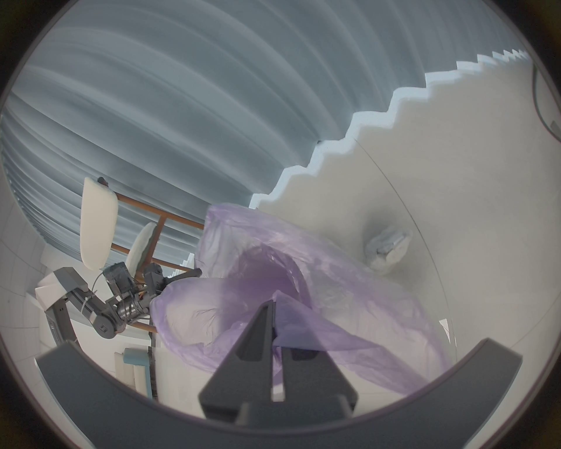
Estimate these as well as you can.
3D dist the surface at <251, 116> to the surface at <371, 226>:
485 mm
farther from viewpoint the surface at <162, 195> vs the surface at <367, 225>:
the surface at <162, 195>
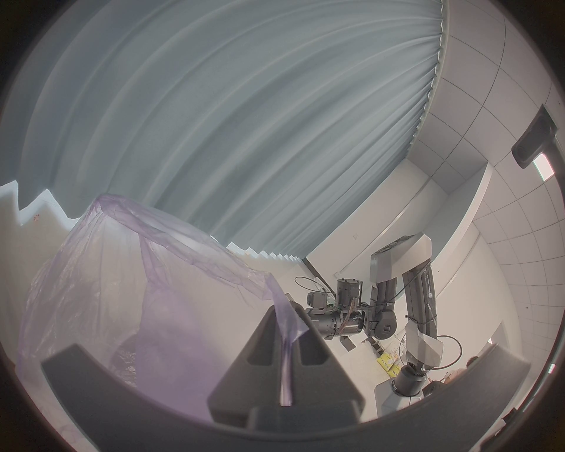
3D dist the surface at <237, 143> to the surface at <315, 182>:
666 mm
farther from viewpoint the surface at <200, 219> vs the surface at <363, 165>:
the surface at <363, 165>
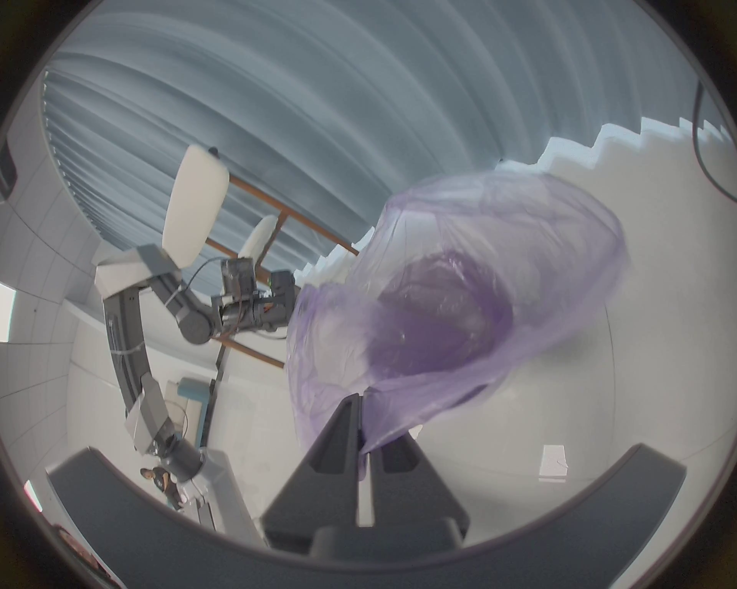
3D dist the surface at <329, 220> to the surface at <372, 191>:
233 mm
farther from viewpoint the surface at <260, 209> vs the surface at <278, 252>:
the surface at <278, 252>
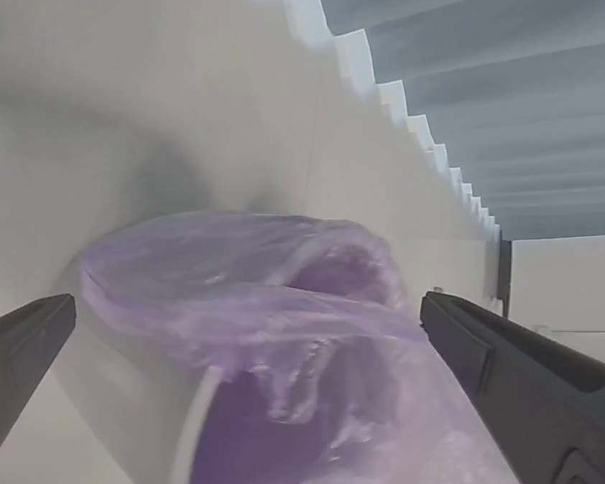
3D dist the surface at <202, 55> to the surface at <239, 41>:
78 mm
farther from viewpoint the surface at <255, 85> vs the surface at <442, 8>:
the surface at <442, 8>
